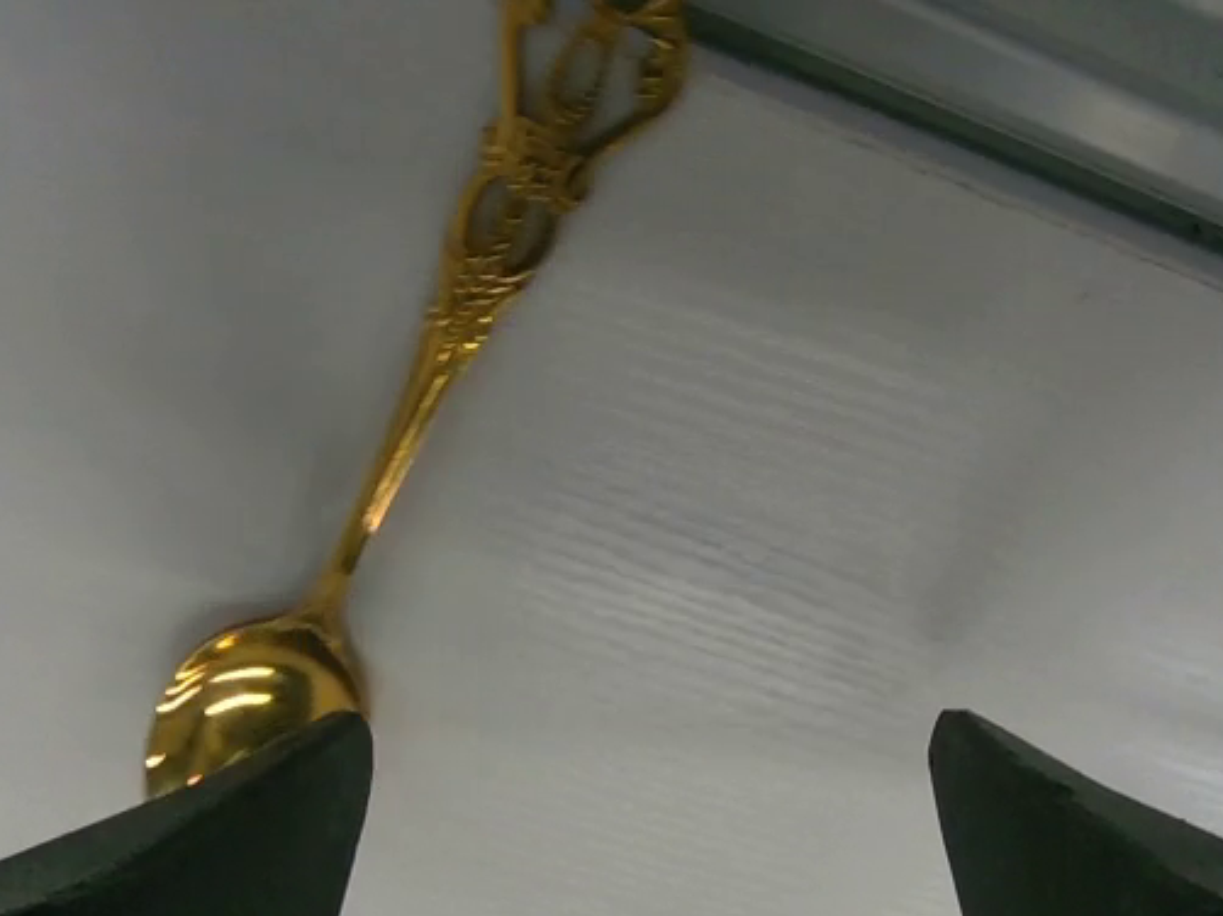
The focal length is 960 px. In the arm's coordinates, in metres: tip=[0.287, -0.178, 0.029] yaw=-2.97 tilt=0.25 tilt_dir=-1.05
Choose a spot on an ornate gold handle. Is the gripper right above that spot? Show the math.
Ornate gold handle: pixel (551, 135)
Going straight down, the gripper lands at: (656, 664)
Gap right in the picture ≈ -0.012 m
Gap up in the picture ≈ 0.082 m
Picture right, in the arm's axes = (cos(yaw), sin(yaw)) = (cos(-2.97), sin(-2.97)) = (-0.985, -0.171)
Picture up, in the arm's axes = (-sin(yaw), cos(yaw)) = (0.171, -0.985)
Move = gap right × picture right + gap up × picture up = -0.012 × (-0.985, -0.171) + 0.082 × (0.171, -0.985) = (0.026, -0.079) m
New position = tip + move = (0.287, -0.178) + (0.026, -0.079) = (0.313, -0.257) m
Distance to move = √(0.026² + (-0.079)²) = 0.083 m
Lined up (within 0.02 m)? 0.083 ≥ 0.02, so no
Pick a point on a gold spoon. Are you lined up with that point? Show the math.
Gold spoon: pixel (269, 676)
Going straight down, the gripper lands at: (656, 664)
Gap right in the picture ≈ -0.063 m
Gap up in the picture ≈ 0.000 m
Picture right, in the arm's axes = (cos(yaw), sin(yaw)) = (cos(-2.97), sin(-2.97)) = (-0.985, -0.171)
Picture up, in the arm's axes = (-sin(yaw), cos(yaw)) = (0.171, -0.985)
Move = gap right × picture right + gap up × picture up = -0.063 × (-0.985, -0.171) + 0.000 × (0.171, -0.985) = (0.062, 0.011) m
New position = tip + move = (0.287, -0.178) + (0.062, 0.011) = (0.349, -0.167) m
Distance to move = √(0.062² + 0.011²) = 0.063 m
Lined up (within 0.02 m)? 0.063 ≥ 0.02, so no
